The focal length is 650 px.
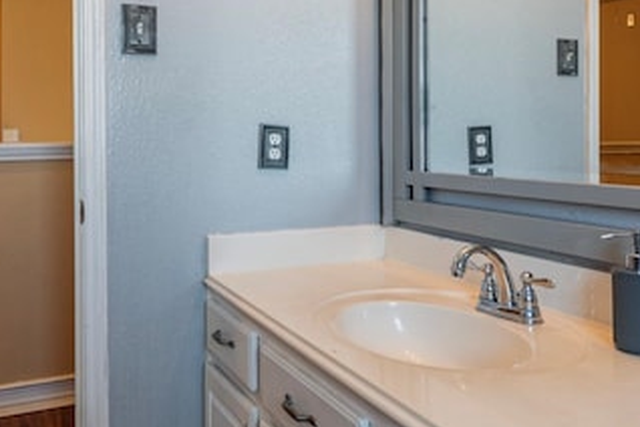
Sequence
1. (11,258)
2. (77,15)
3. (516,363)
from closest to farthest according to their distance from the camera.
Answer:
1. (516,363)
2. (77,15)
3. (11,258)

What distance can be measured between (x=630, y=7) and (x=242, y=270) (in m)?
1.04

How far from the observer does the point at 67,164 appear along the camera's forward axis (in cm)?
268

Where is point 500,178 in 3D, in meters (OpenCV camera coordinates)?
(0.39, -0.08, 1.44)

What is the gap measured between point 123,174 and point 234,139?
285mm

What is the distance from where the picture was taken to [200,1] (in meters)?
1.55

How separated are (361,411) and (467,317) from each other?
0.40 metres

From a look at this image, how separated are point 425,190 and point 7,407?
6.62ft

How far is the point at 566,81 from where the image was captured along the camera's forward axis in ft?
4.38

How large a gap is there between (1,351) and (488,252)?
217cm

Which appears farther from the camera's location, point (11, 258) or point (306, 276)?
point (11, 258)

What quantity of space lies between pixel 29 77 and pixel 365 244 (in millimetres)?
3577

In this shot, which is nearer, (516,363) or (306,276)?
(516,363)

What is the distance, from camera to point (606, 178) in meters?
1.22

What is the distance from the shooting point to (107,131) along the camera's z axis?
1502mm

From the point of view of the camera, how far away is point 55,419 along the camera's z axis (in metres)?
2.65

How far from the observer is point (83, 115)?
1.48 metres

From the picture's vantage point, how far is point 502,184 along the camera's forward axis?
1.41 metres

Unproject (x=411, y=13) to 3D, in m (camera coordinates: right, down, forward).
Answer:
(0.23, -0.52, 1.65)

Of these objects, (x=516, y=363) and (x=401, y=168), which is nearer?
(x=516, y=363)

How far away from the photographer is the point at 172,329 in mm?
1638

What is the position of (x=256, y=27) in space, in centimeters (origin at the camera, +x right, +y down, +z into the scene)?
(-16, -48, 162)

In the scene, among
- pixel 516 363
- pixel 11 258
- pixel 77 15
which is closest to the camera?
pixel 516 363
